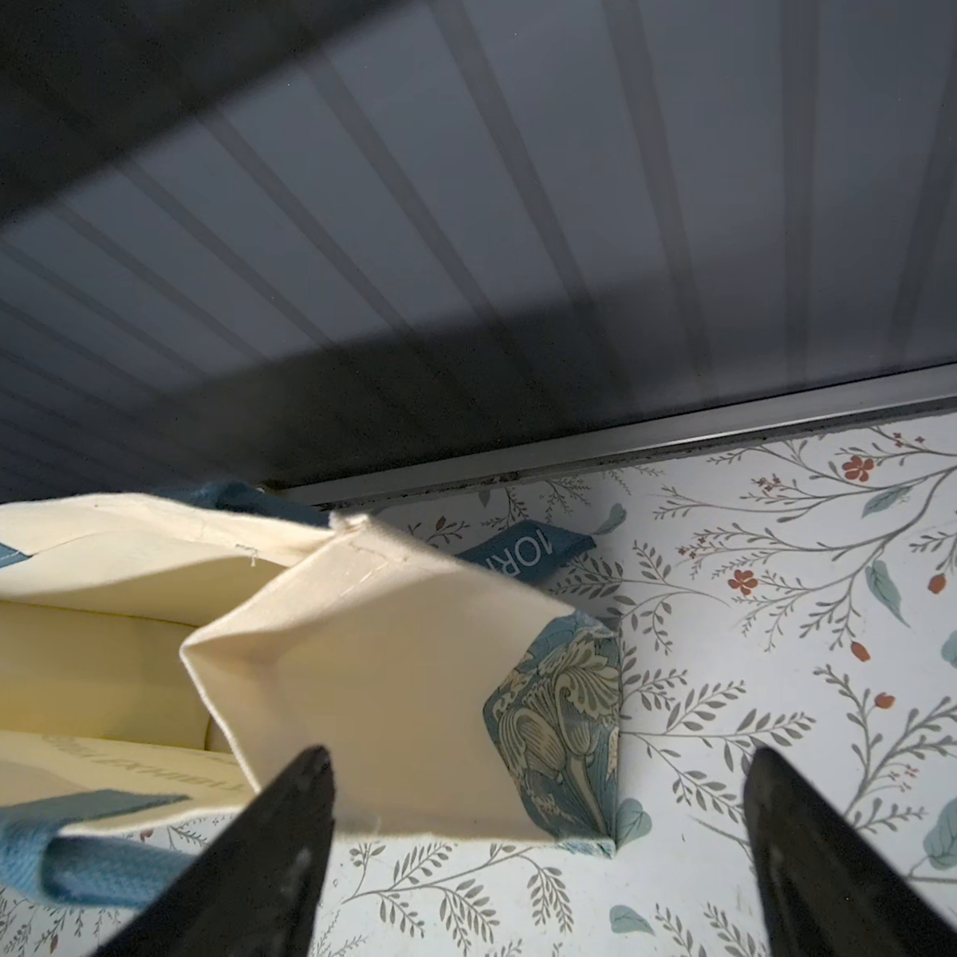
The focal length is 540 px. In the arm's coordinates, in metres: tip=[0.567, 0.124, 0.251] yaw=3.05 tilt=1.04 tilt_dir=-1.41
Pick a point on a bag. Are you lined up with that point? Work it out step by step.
Bag: at (58, 646)
Going straight down, the gripper lands at: (714, 795)
Gap right in the picture ≈ -0.342 m
Gap up in the picture ≈ 0.066 m
Picture right, in the arm's axes = (cos(yaw), sin(yaw)) = (cos(3.05), sin(3.05)) = (-0.996, 0.091)
Picture up, in the arm's axes = (-sin(yaw), cos(yaw)) = (-0.091, -0.996)
Move = gap right × picture right + gap up × picture up = -0.342 × (-0.996, 0.091) + 0.066 × (-0.091, -0.996) = (0.335, -0.097) m
New position = tip + move = (0.567, 0.124) + (0.335, -0.097) = (0.902, 0.027) m
Distance to move = √(0.335² + (-0.097)²) = 0.349 m
Lined up (within 0.02 m)? 0.349 ≥ 0.02, so no
